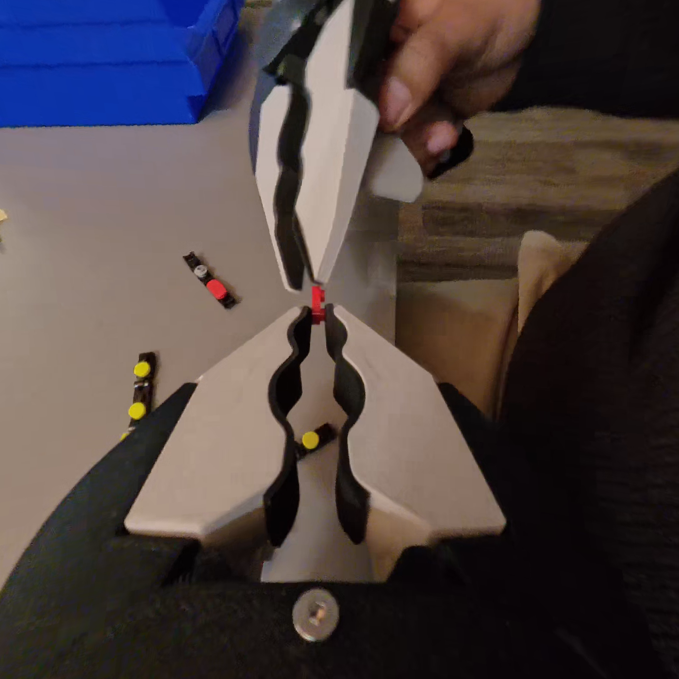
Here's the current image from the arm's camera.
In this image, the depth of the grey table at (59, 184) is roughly 0.307 meters.
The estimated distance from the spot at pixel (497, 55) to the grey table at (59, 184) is 0.320 meters.
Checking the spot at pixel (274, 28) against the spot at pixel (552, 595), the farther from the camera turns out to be the spot at pixel (274, 28).
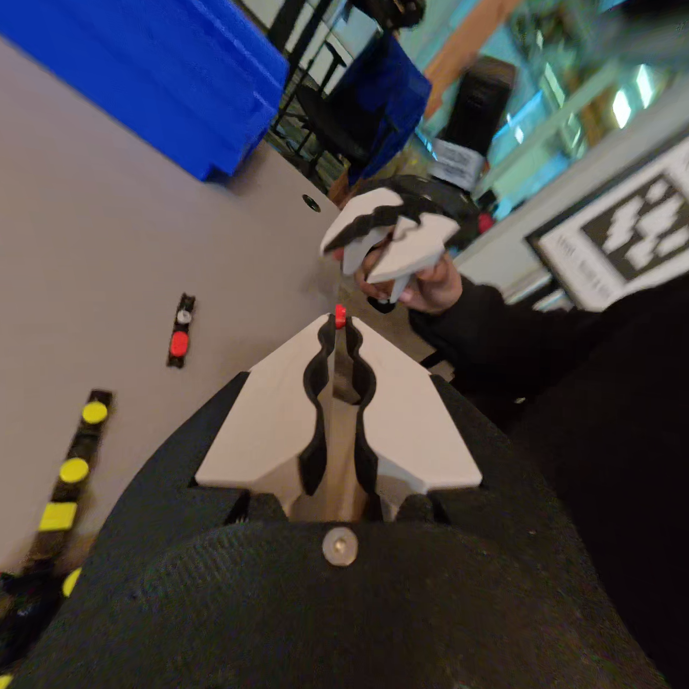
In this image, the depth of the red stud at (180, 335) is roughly 0.178 meters.
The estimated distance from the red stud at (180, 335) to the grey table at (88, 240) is 0.079 meters.
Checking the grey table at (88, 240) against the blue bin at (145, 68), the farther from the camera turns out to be the blue bin.
